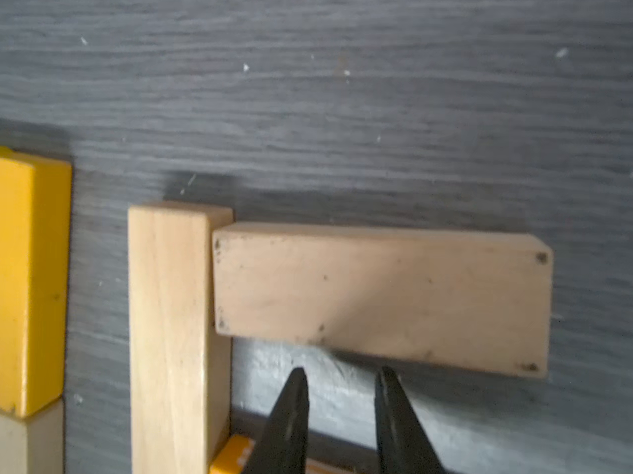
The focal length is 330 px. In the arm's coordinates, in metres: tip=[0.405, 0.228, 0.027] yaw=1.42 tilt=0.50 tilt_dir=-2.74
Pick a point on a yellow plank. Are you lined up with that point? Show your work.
Yellow plank: pixel (21, 184)
Where the gripper would land: (361, 363)
Offset right in the image ≈ -0.115 m
Offset up in the image ≈ 0.052 m
Image right, in the arm's axes = (cos(yaw), sin(yaw)) = (cos(1.42), sin(1.42)) = (0.150, 0.989)
Image up, in the arm's axes = (-sin(yaw), cos(yaw)) = (-0.989, 0.150)
Move = offset right × image right + offset up × image up = -0.115 × (0.150, 0.989) + 0.052 × (-0.989, 0.150) = (-0.069, -0.106) m
New position = tip + move = (0.405, 0.228) + (-0.069, -0.106) = (0.336, 0.122) m
Distance to move = √((-0.069)² + (-0.106)²) = 0.126 m
Lined up (within 0.02 m)? 0.126 ≥ 0.02, so no
